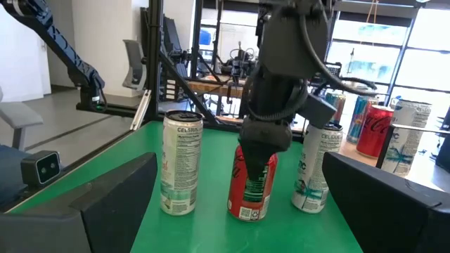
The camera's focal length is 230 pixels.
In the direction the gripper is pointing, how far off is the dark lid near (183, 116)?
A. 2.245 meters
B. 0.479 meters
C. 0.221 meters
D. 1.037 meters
C

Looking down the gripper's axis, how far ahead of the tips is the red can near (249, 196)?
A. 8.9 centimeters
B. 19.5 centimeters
B

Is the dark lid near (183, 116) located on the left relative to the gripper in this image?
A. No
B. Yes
B

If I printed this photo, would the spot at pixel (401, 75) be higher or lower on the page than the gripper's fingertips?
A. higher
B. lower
A

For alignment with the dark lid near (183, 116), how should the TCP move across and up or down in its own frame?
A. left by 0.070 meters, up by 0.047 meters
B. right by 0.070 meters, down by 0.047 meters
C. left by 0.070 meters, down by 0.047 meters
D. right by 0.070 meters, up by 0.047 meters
C

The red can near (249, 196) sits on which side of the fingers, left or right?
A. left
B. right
B

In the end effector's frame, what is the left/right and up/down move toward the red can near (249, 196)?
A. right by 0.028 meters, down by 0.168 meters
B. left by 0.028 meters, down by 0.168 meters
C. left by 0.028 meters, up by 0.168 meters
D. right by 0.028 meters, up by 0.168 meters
A

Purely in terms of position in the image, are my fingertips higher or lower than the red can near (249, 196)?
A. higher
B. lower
A

